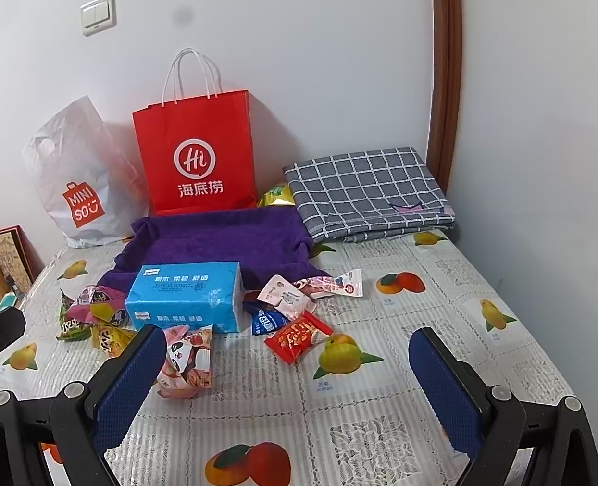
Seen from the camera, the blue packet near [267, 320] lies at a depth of 375 mm.
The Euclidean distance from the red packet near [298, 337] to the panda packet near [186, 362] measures 136 mm.
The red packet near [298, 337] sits 342 mm from the camera.
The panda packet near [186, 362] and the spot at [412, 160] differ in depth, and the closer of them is the panda packet near [186, 362].
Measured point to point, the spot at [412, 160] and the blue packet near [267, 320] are 537 mm apart.
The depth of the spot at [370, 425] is 259 mm.
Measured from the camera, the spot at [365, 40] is 543 mm away.
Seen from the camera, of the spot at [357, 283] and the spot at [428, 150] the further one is the spot at [428, 150].
